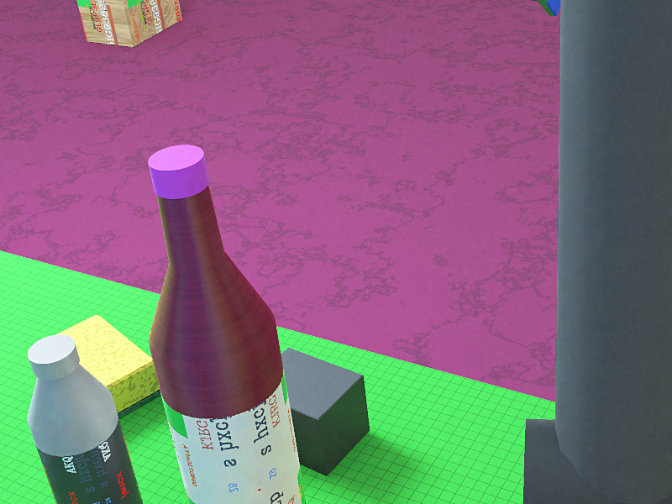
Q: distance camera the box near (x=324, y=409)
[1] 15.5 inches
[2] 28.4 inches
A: [2] 28.4 inches
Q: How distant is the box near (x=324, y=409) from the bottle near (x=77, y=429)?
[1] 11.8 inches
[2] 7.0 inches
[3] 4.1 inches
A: [2] 7.0 inches
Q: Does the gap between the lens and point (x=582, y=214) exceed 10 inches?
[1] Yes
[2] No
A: [1] Yes
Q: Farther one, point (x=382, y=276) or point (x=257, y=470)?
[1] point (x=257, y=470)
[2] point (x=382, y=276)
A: [2] point (x=382, y=276)
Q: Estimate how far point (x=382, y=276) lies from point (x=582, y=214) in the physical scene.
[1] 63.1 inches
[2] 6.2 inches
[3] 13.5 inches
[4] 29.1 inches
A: [1] 63.1 inches
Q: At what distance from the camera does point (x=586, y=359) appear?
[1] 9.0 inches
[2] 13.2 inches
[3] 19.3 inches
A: [3] 19.3 inches
